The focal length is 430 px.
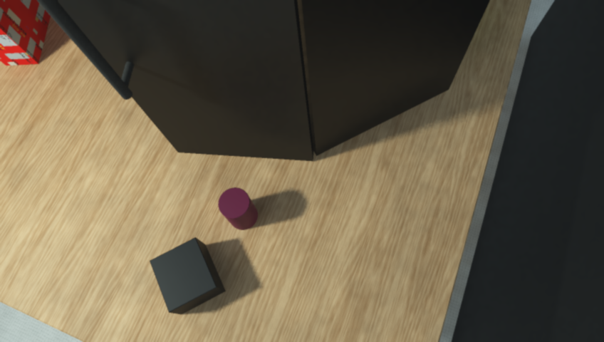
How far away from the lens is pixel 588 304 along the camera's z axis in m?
0.60

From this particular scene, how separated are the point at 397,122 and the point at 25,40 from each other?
0.61 m

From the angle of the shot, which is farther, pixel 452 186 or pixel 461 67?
pixel 461 67

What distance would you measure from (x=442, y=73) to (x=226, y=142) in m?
0.31

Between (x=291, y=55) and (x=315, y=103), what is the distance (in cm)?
10.9

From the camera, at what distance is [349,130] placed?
2.006 ft

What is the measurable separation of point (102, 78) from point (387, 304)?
568 mm

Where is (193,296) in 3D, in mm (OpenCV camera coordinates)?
(-133, 153, 527)

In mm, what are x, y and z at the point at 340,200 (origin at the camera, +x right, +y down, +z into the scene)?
(55, 42, 609)

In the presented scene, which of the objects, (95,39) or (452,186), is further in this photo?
(452,186)

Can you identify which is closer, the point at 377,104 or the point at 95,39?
the point at 95,39

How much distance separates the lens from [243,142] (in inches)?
23.32

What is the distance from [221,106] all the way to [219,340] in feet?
0.97

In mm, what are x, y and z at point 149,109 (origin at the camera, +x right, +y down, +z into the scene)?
(-186, -75, 526)

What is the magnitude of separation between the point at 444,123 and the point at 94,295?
551 millimetres

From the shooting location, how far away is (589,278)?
623 millimetres

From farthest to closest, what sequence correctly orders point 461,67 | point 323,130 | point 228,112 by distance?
point 461,67, point 323,130, point 228,112

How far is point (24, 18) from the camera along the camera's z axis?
701 mm

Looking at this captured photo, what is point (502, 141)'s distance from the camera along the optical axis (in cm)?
144.4

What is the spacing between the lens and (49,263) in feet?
1.99

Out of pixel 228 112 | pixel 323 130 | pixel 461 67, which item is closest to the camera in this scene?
pixel 228 112

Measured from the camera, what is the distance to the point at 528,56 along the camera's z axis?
59.70 inches

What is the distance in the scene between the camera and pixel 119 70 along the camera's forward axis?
45.0 centimetres
